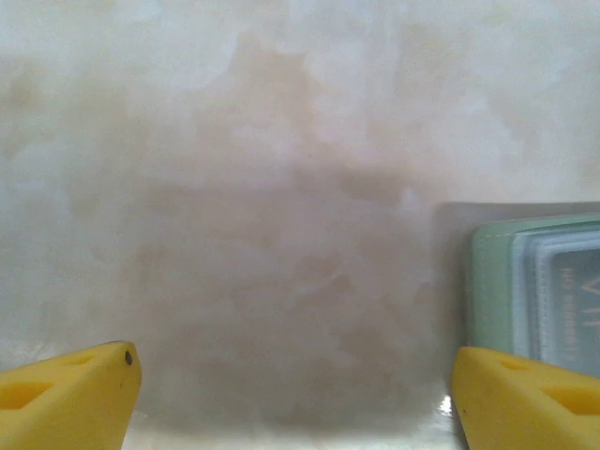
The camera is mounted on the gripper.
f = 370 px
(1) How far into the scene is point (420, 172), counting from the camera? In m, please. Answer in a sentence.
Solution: The camera is 0.108 m from point (420, 172).
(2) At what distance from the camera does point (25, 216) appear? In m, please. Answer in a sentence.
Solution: The depth is 0.107 m.
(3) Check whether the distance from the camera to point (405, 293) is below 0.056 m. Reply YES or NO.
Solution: NO.
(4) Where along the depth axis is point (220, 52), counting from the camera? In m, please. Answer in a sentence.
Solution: Its depth is about 0.107 m.
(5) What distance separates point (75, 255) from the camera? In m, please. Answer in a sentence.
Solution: It's 0.107 m away.
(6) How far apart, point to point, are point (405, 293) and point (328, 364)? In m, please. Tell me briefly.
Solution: About 0.031 m.
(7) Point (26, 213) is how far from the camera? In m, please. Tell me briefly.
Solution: Estimated at 0.107 m.
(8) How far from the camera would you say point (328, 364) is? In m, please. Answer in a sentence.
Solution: I'd estimate 0.109 m.
